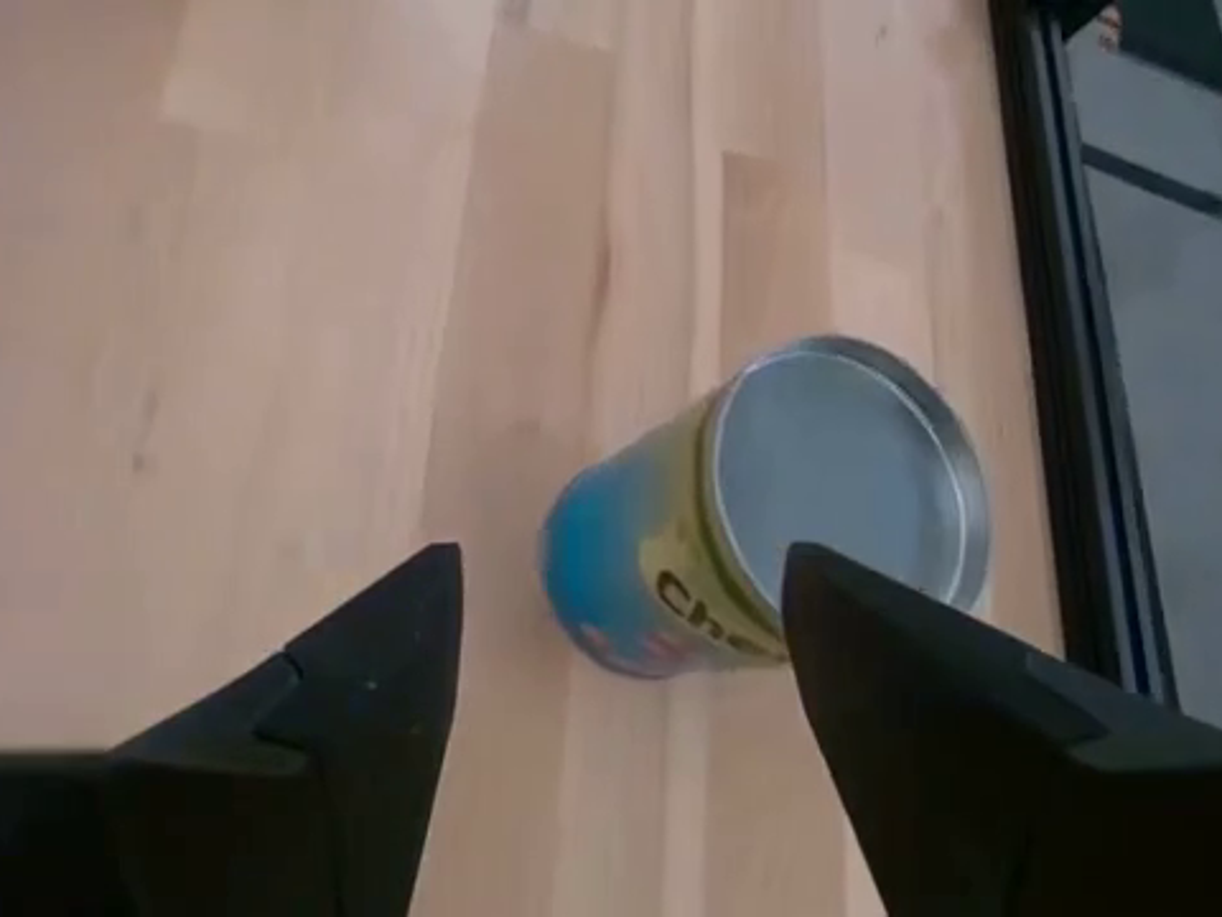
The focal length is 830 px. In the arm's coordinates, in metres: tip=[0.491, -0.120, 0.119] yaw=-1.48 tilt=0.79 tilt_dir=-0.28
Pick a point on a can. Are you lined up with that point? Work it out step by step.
Can: pixel (821, 454)
Where the gripper would land if lowered straight down: (434, 687)
Offset right in the image ~ 0.056 m
Offset up in the image ~ 0.038 m
Image right, in the arm's axes = (cos(yaw), sin(yaw)) = (cos(-1.48), sin(-1.48)) = (0.091, -0.996)
Image up, in the arm's axes = (-sin(yaw), cos(yaw)) = (0.996, 0.091)
Move = offset right * image right + offset up * image up = 0.056 * (0.091, -0.996) + 0.038 * (0.996, 0.091) = (0.043, -0.052) m
Goal = tip + move = (0.491, -0.120) + (0.043, -0.052) = (0.534, -0.172) m
Length of the move = sqrt(0.043**2 + (-0.052)**2) = 0.067 m
Lined up (within 0.02 m)? 0.067 >= 0.02, so no
